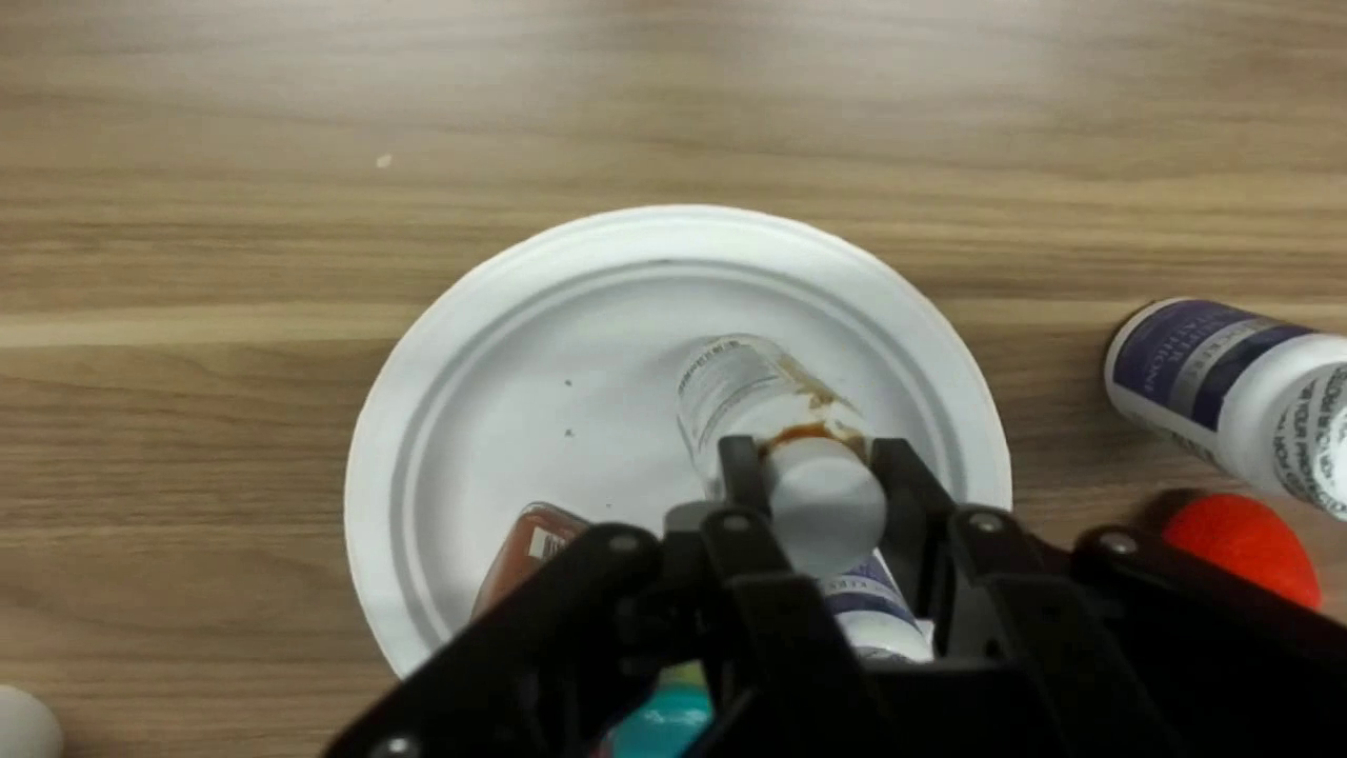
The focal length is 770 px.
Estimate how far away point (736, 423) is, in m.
0.177
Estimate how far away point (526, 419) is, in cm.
25.9
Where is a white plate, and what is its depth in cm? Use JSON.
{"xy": [517, 414], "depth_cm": 25.8}
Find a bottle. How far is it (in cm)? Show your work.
Pixel: (1223, 377)
Opposite edges: (1218, 466), (1259, 315)
Apparent size = √((1259 - 1218)² + (466 - 315)²) = 156 px
Actual size ≈ 4.7 cm
Distance from the camera = focal length × actual size / apparent size = 770 × 4.7 / 156 = 23.2 cm
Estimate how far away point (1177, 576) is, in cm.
11.1
